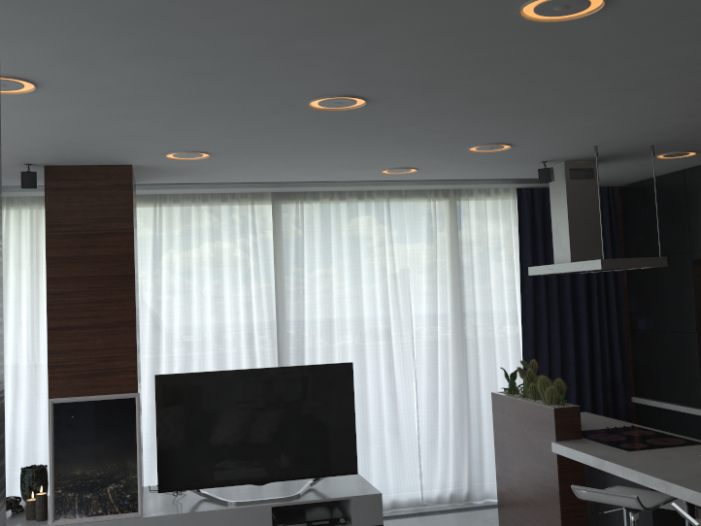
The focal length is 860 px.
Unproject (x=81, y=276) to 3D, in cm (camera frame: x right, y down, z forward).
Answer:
(-157, 7, 502)

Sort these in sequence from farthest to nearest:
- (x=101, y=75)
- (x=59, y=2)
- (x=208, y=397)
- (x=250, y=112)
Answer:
(x=208, y=397) > (x=250, y=112) > (x=101, y=75) > (x=59, y=2)

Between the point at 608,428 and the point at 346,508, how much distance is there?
1.78m

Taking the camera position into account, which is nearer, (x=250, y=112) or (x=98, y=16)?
(x=98, y=16)

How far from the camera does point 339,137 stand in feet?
14.9

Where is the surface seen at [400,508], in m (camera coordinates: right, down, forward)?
(0.40, 1.94, 6.88)

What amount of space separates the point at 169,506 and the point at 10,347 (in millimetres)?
2004

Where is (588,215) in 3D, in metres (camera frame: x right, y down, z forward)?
(1.61, -0.32, 5.75)

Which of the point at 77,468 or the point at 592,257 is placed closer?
the point at 77,468

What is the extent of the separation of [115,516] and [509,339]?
356 cm

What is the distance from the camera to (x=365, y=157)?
17.2 feet

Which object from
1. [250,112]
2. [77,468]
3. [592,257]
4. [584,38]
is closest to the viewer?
[584,38]

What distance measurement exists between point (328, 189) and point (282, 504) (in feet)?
8.33

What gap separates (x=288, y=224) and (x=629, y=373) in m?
3.17

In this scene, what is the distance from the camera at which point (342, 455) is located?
5.45 m

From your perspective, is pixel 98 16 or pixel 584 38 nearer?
pixel 98 16

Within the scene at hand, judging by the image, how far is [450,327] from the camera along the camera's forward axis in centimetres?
709

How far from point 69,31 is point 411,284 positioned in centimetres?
467

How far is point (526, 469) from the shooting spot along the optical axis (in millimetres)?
5754

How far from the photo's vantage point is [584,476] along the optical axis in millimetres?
5337

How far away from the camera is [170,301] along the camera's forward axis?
6.59m

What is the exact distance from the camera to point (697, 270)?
251 inches

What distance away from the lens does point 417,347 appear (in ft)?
22.8
